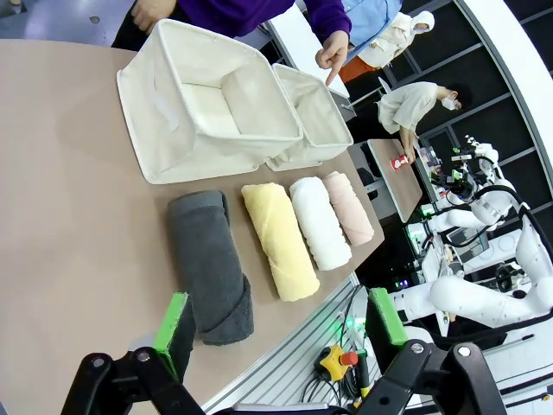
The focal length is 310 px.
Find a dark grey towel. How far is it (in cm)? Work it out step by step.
Pixel: (212, 277)
Edges: (190, 195), (230, 342)
Apparent span = √((230 − 190)² + (342 − 195)²) = 152 px
Real span ≈ 19.9 cm
Distance from the camera = focal length × real span / apparent span = 310 × 19.9 / 152 = 40.6 cm
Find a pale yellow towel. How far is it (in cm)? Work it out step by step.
Pixel: (268, 201)
Edges: (261, 184), (303, 297)
Apparent span = √((303 − 261)² + (297 − 184)²) = 121 px
Real span ≈ 21.2 cm
Distance from the camera = focal length × real span / apparent span = 310 × 21.2 / 121 = 54.3 cm
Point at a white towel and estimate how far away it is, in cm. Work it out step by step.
Pixel: (315, 215)
Edges: (301, 179), (336, 267)
Apparent span = √((336 − 301)² + (267 − 179)²) = 95 px
Real span ≈ 20.4 cm
Distance from the camera = focal length × real span / apparent span = 310 × 20.4 / 95 = 66.6 cm
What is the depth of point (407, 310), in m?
0.915
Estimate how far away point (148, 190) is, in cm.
43.1
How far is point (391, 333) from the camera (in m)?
0.110
